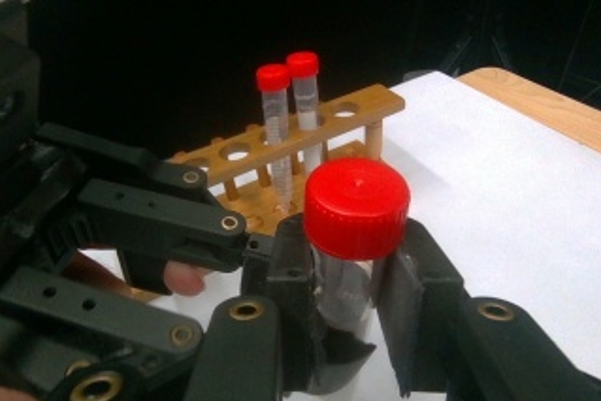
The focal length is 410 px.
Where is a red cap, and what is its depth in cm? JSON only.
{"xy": [355, 189], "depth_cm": 7.0}
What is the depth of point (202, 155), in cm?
28.4
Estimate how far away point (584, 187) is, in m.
0.34
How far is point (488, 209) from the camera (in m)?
0.34
